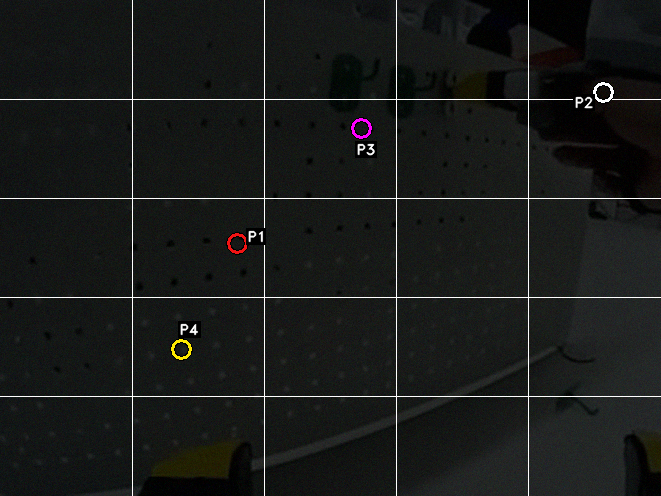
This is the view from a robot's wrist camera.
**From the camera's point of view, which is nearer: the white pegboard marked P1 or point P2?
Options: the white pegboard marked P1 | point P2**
point P2

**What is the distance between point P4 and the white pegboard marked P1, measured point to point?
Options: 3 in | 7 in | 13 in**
3 in

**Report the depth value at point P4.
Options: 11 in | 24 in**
11 in

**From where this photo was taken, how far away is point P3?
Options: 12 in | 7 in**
12 in

